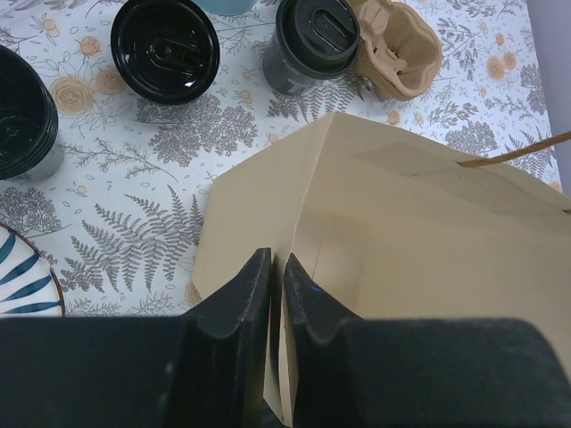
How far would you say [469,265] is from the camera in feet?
0.923

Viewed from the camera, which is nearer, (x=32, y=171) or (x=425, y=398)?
(x=425, y=398)

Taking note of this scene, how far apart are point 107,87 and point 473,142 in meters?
0.508

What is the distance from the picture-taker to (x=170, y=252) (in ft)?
1.202

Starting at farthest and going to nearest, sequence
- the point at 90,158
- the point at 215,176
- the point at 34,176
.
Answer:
1. the point at 215,176
2. the point at 90,158
3. the point at 34,176

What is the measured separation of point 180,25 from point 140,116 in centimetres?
10.5

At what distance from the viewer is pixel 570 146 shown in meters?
0.618

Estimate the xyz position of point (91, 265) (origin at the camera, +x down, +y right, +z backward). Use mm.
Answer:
(47, -182, -339)

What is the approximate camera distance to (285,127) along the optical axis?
423 millimetres

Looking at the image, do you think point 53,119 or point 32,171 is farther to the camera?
point 32,171

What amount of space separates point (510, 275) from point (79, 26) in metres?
0.451

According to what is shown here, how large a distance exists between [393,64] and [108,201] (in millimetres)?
393

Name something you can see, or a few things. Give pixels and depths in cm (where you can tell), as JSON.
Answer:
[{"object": "lidless black cup", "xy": [165, 48], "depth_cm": 31.0}, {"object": "takeout coffee", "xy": [317, 32], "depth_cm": 32.4}, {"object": "brown paper bag", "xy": [401, 232]}]

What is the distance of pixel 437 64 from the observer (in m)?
0.440

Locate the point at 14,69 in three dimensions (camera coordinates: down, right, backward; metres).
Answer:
(-0.100, -0.178, -0.233)

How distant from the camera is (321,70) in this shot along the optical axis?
0.337 meters

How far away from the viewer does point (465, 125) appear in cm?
53.2

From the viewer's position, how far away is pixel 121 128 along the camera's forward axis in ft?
1.169
